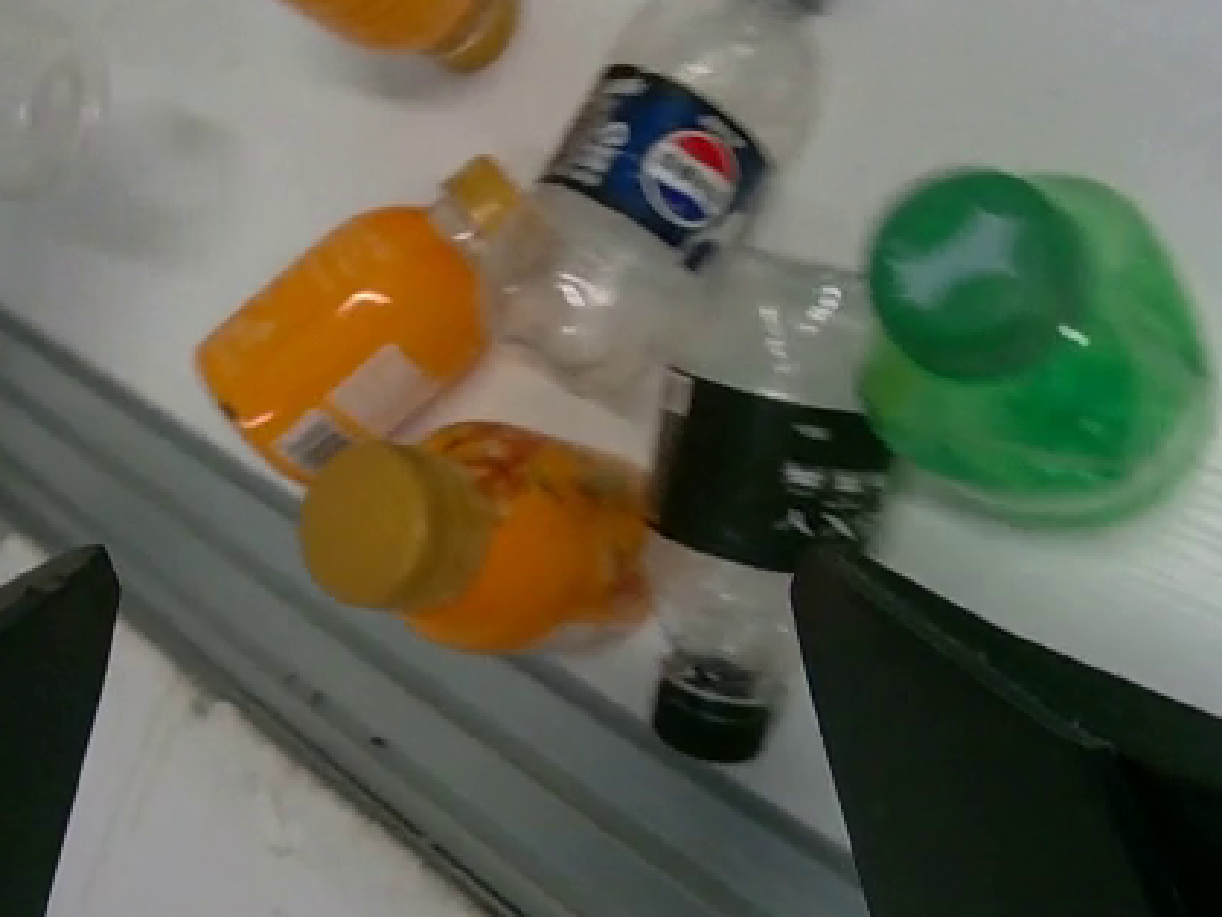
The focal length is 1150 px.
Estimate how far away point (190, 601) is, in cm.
45.5
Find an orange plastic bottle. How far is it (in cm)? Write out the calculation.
Pixel: (370, 327)
Endpoints: (321, 240), (443, 388)
Size in the image = √((443 − 321)² + (388 − 240)²) = 192 px
Physical size ≈ 6.2 cm
Depth = focal length × physical size ÷ size in the image = 1150 × 6.2 ÷ 192 = 37.1 cm
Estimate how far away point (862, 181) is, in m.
0.33
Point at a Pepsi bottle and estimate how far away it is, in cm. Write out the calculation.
Pixel: (699, 109)
Endpoints: (596, 85), (762, 193)
Size in the image = √((762 − 596)² + (193 − 85)²) = 198 px
Physical size ≈ 5.6 cm
Depth = focal length × physical size ÷ size in the image = 1150 × 5.6 ÷ 198 = 32.5 cm
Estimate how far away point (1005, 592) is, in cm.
29.5
